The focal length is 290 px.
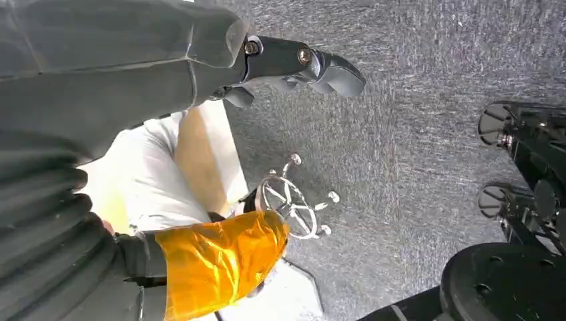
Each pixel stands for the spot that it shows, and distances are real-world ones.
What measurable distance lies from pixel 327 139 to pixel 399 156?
28.4 cm

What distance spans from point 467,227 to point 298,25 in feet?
2.652

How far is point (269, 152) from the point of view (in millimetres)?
1402

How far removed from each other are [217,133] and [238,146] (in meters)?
0.131

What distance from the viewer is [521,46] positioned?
0.558 metres

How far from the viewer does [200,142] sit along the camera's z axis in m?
1.500

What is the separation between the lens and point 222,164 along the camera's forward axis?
1.634 meters

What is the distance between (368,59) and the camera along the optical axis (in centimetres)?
80.1

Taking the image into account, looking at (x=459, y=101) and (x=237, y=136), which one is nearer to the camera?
(x=459, y=101)

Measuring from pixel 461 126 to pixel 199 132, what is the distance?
46.52 inches

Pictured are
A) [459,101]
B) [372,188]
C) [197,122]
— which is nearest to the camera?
[459,101]

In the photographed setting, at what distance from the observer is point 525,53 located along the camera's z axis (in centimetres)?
55.9

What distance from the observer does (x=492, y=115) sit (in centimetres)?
63.6

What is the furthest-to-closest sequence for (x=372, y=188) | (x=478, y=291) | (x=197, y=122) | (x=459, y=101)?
(x=197, y=122) > (x=372, y=188) > (x=459, y=101) > (x=478, y=291)

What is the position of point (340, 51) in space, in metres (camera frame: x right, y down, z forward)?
(0.158, -0.329, 0.854)

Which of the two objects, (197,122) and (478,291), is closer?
(478,291)

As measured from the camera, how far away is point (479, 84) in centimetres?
63.8

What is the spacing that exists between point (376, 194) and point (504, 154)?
0.433m

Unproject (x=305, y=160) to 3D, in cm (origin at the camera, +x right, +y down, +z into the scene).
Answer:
(7.8, -0.4, 123.7)

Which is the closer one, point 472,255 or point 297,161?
point 472,255

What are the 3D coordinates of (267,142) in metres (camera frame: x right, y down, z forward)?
(-0.096, -0.095, 1.382)

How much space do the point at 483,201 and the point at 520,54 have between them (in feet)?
1.204

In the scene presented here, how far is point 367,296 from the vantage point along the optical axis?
1.412 meters
